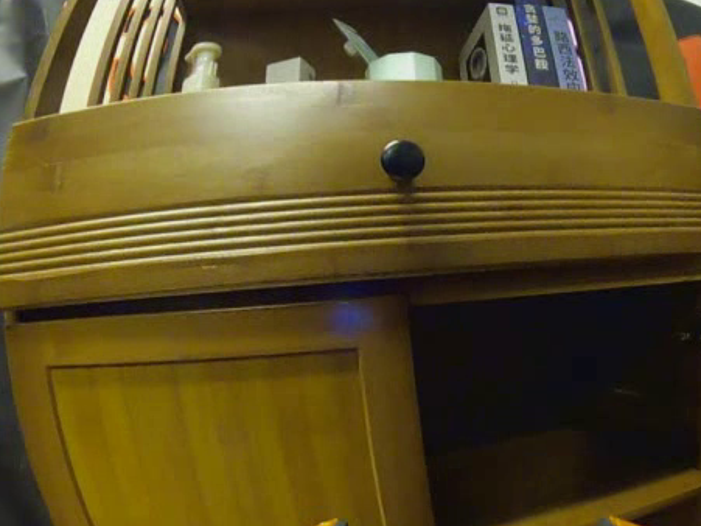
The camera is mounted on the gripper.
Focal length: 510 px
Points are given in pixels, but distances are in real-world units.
Query: Estimate the distance that separates the spot at <81, 212> and the spot at <306, 204>.
Result: 0.15 m
Query: distance camera the spot at <684, 226>
Result: 0.30 m
Query: What's the camera's distance to the spot at <81, 212>?
Result: 0.28 m
Query: Estimate the real-world distance between the spot at <639, 148> and the spot at <274, 198>.
Result: 0.26 m
